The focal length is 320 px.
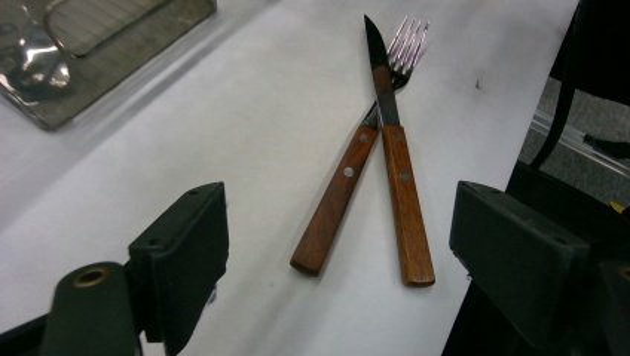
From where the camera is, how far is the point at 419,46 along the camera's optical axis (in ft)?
0.83

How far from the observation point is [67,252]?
0.527 ft

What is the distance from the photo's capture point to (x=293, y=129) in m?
0.21

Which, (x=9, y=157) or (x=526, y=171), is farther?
(x=526, y=171)

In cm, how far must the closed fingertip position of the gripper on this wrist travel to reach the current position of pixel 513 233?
5.3

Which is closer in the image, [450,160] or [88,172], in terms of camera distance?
[88,172]

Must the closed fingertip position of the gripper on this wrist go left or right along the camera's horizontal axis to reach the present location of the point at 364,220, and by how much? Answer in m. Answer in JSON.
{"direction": "right", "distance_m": 0.019}

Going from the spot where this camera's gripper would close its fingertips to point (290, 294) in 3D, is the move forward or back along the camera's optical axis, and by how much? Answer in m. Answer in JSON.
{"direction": "forward", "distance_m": 0.050}

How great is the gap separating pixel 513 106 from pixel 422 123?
7.8 centimetres

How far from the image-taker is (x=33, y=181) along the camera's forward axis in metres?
0.17

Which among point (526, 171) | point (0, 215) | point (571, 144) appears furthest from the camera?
point (571, 144)

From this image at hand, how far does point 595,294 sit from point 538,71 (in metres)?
0.26

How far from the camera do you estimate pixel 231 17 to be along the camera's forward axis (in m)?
0.25

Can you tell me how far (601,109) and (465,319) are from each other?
1398 millimetres

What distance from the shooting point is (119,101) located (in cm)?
20.4

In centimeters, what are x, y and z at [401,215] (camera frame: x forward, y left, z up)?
(17.8, -4.8, -2.1)

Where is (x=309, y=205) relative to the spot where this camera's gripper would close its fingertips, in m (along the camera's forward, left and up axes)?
(0.073, 0.013, -0.008)

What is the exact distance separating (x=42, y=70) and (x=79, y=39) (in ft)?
0.08

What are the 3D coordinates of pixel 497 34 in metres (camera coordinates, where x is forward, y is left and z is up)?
(0.276, -0.157, 0.124)

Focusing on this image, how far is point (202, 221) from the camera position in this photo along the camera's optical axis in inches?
3.08

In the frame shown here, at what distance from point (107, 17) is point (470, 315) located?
0.26 metres

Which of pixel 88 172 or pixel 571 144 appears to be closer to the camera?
pixel 88 172

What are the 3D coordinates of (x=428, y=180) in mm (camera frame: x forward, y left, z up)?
(203, -72, -1)

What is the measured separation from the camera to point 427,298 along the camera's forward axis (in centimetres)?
17.0

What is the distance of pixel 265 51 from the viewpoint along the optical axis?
0.24 meters

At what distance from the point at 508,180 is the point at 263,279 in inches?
6.60

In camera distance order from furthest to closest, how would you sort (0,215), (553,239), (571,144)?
(571,144)
(0,215)
(553,239)
